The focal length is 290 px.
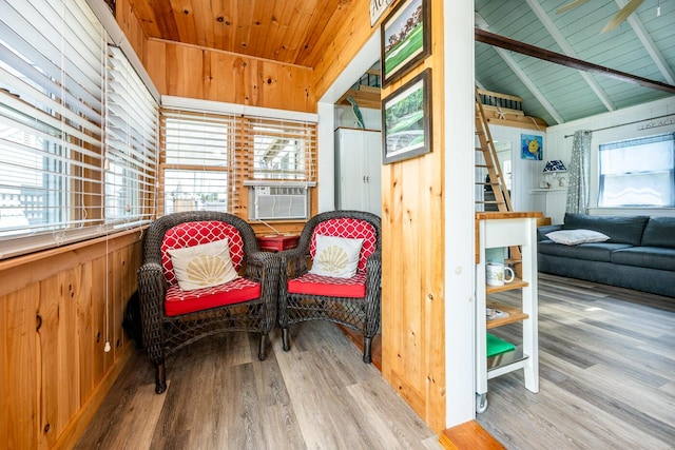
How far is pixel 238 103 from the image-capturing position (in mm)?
2816

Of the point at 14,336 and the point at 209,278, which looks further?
the point at 209,278

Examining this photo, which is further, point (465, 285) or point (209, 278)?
point (209, 278)

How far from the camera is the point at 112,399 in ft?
4.93

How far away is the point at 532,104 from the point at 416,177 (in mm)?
5403

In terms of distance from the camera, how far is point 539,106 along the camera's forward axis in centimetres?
525

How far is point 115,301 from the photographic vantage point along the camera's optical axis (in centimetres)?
172

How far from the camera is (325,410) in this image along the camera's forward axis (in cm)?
143

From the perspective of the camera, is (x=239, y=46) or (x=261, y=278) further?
(x=239, y=46)

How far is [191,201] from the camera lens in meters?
2.66

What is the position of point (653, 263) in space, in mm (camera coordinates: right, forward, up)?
(3471, 3188, -429)

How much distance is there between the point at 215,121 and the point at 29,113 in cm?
184

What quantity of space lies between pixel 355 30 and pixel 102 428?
2.68 meters

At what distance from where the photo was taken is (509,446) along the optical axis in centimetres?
119

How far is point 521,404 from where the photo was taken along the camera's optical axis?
146 centimetres

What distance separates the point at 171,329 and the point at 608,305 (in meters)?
3.88

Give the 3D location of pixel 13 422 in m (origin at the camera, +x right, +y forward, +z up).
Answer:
(-1.02, 0.91, -0.62)

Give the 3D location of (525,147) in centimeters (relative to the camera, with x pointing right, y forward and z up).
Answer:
(352, 543, 146)

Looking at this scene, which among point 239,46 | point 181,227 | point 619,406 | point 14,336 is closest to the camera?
point 14,336

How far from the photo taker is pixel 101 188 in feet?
5.00

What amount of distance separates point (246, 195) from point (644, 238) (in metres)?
4.96

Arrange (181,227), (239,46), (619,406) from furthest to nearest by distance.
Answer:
(239,46)
(181,227)
(619,406)

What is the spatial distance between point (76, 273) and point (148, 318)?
0.42m
